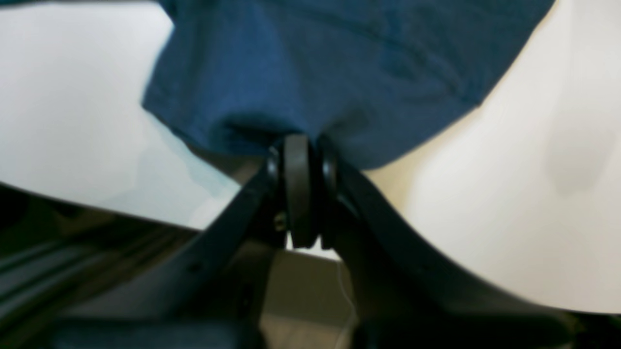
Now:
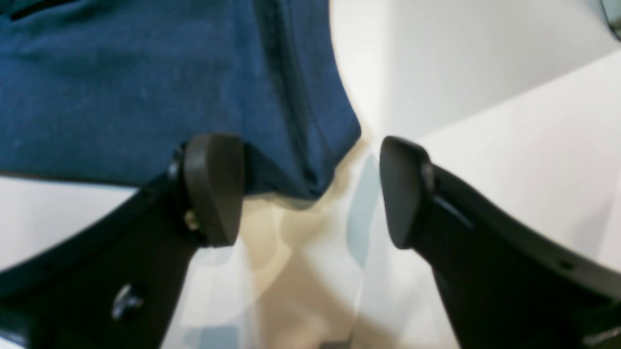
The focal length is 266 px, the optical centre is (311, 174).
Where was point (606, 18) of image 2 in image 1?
out of view
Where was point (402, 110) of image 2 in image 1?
out of view
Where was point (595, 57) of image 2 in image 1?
out of view
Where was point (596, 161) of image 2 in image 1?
out of view
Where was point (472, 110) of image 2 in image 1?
out of view
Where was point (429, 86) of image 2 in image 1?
out of view
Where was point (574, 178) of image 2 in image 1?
out of view
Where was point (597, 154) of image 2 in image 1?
out of view
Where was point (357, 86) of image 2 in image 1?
out of view
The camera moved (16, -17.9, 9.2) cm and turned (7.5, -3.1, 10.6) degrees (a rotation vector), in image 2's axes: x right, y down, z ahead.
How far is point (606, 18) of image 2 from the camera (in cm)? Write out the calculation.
Same point in image 1: out of view, so can't triangulate
Depth by eye ≈ 13.4 cm
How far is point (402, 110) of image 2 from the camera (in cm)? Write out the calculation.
Same point in image 1: out of view, so can't triangulate
Depth by eye ≈ 12.2 cm
